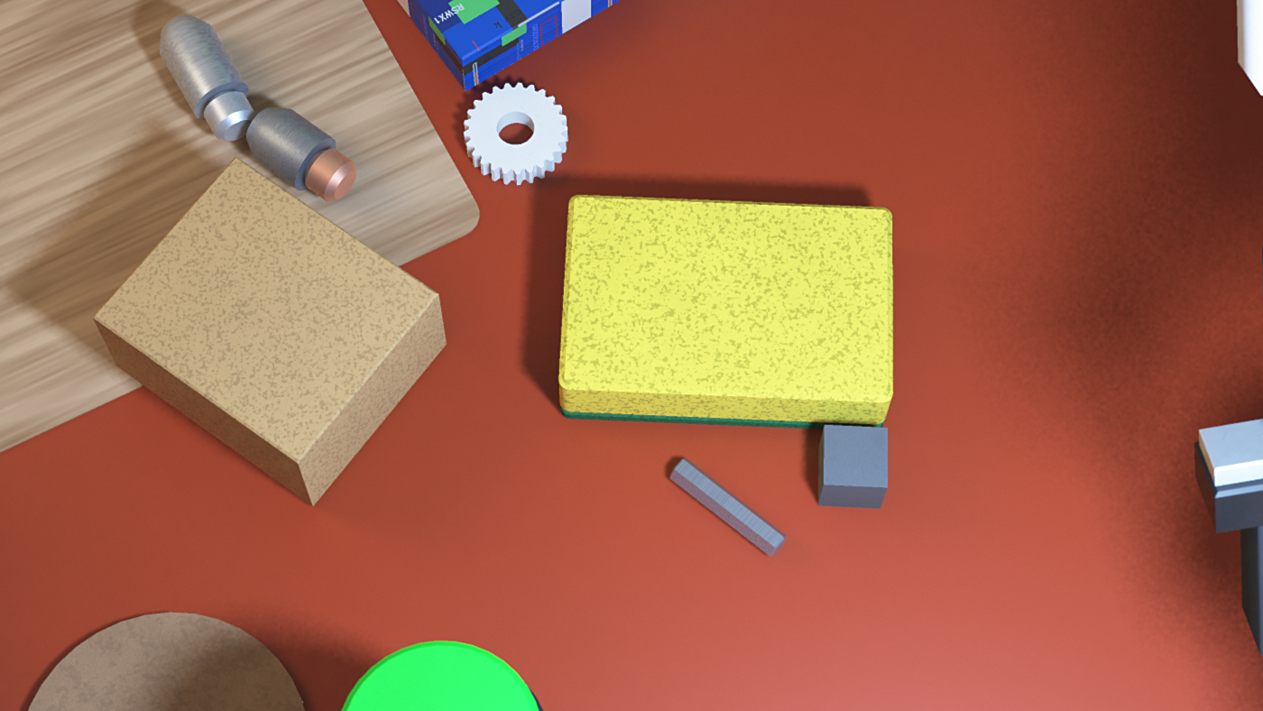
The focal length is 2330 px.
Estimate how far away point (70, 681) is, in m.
0.780
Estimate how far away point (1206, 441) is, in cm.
59.8
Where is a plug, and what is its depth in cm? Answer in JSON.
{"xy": [300, 153], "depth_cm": 83.6}
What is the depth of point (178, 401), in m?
0.809
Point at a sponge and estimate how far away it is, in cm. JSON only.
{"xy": [726, 313], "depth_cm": 80.5}
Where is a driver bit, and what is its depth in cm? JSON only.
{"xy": [728, 507], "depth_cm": 80.2}
